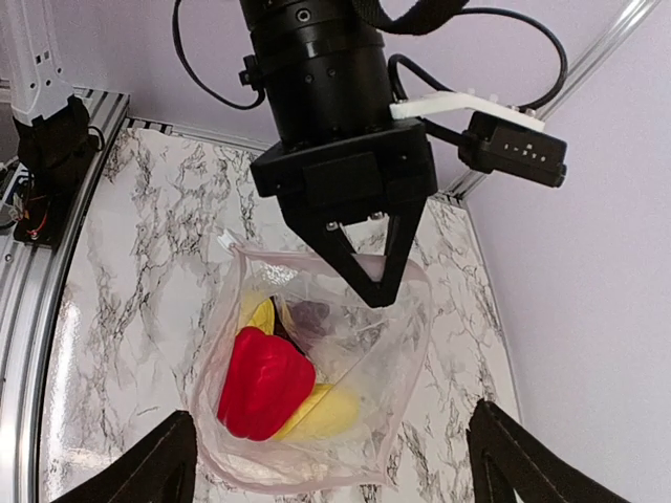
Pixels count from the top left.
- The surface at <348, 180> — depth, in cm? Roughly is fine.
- 13 centimeters
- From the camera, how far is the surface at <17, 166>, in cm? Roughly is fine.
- 39 centimeters
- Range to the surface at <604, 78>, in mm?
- 480 millimeters
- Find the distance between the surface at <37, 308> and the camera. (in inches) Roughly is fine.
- 13 inches
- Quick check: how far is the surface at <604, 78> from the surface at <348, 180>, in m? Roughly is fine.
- 0.68 meters
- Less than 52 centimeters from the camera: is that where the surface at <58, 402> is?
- yes
